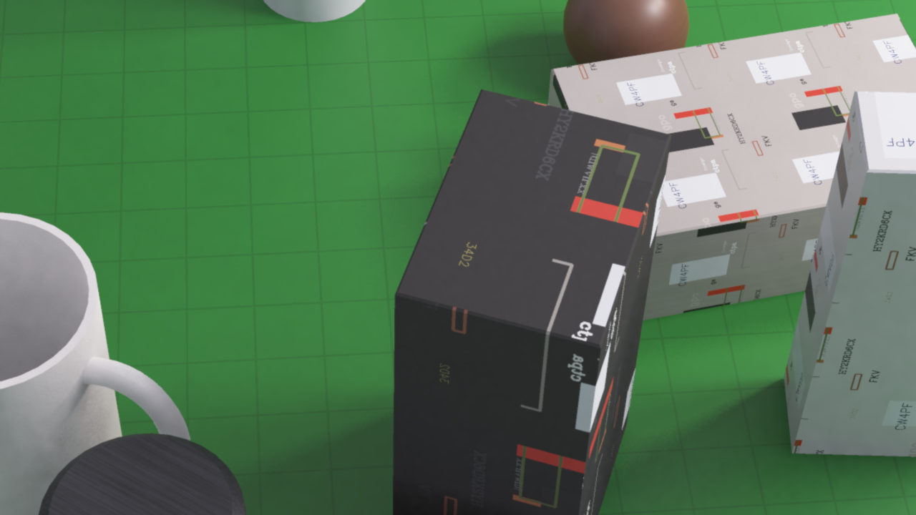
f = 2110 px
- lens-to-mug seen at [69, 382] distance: 738 mm
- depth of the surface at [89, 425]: 765 mm
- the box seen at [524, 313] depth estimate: 662 mm
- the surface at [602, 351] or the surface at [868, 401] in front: The surface at [602, 351]
